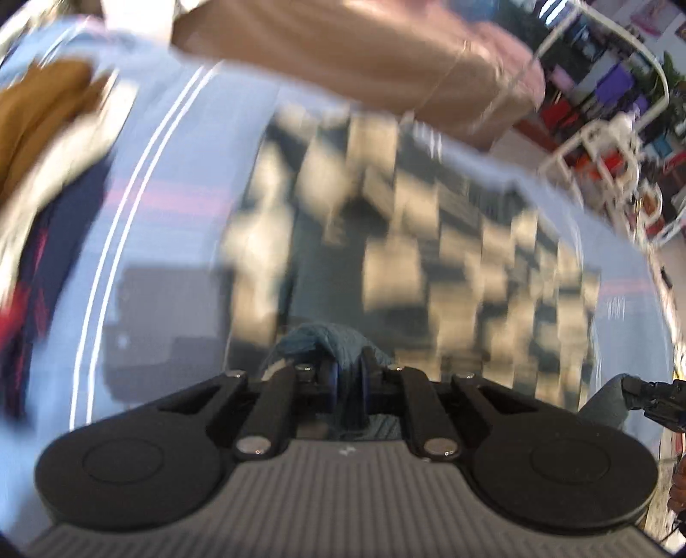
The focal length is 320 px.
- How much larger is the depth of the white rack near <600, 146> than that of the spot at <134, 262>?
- Around 60.7 cm.
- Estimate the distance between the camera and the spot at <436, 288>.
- Around 27.4 cm.
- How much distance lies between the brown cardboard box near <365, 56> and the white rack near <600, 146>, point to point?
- Around 91.9 cm.
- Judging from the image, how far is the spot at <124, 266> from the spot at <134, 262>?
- Around 1.0 cm.
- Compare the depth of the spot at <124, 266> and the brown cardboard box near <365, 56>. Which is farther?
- The brown cardboard box near <365, 56>.
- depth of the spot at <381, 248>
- Around 28.0 cm.
